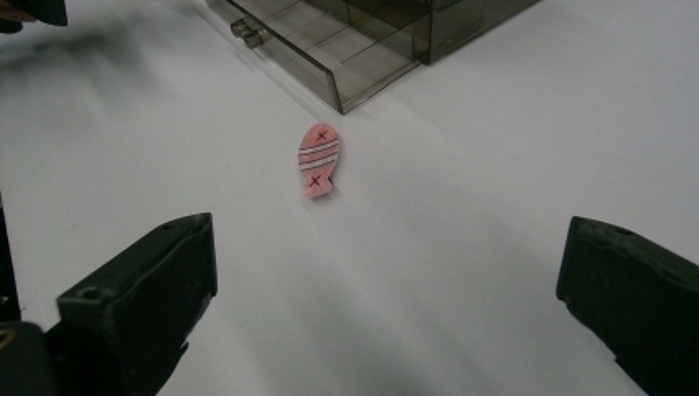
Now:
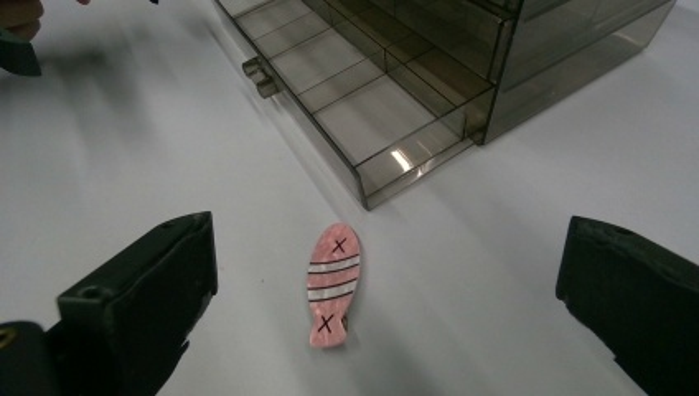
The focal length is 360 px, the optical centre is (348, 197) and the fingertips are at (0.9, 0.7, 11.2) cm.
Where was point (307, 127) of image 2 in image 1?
[289, 66]
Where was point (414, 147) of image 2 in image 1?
[375, 67]
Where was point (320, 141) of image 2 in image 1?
[300, 69]
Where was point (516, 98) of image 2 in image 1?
[449, 28]
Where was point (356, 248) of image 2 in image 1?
[336, 136]
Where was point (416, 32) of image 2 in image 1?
out of view
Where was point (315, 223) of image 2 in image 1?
[300, 127]
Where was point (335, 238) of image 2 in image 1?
[318, 132]
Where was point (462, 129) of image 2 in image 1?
[411, 53]
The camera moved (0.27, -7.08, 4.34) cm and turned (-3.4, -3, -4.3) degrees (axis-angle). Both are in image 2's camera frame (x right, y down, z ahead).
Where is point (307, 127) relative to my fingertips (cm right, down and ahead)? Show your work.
Same point in image 1: (289, 66)
Lens distortion: small
Corrected for the turn = (289, 66) rotated by (3.4, 3, 4.3) degrees = (318, 39)
Shift in y = 39 - 127 = -88 px
Pixels from centre = 39 - 197 = -158 px
Depth = (focal length × move down - pixels from centre × move ahead) / shift = (360 × (-7.08) - (-158) × 4.34) / (-88) = (-2548.8 - (-685.72)) / (-88) = -1863.08 / (-88) = 21.2 cm
Right of the camera = (x - centre x) × depth / focal length = (307 - 348) × 21.2 / 360 = -2.4 cm
Down from the camera = (y - centre y) × depth / focal length = (127 - 197) × 21.2 / 360 = -4.1 cm
Offset = (right, down, depth) - fingertips = (-2.4, -4.1, 21.2) - (0.9, 0.7, 11.2) = (-3.3, -4.8, 10.0) cm
Between the fingers? no
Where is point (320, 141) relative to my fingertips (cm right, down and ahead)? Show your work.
Same point in image 1: (300, 69)
Lens distortion: small
Corrected for the turn = (300, 69) rotated by (3.4, 3, 4.3) degrees = (329, 42)
Shift in y = 42 - 141 = -99 px
Pixels from centre = 42 - 197 = -155 px
Depth = (focal length × move down - pixels from centre × move ahead) / shift = (360 × (-7.08) - (-155) × 4.34) / (-99) = (-2548.8 - (-672.7)) / (-99) = -1876.1 / (-99) = 19.0 cm
Right of the camera = (x - centre x) × depth / focal length = (320 - 348) × 19.0 / 360 = -1.5 cm
Down from the camera = (y - centre y) × depth / focal length = (141 - 197) × 19.0 / 360 = -3.0 cm
Offset = (right, down, depth) - fingertips = (-1.5, -3.0, 19.0) - (0.9, 0.7, 11.2) = (-2.4, -3.7, 7.8) cm
Between the fingers? no
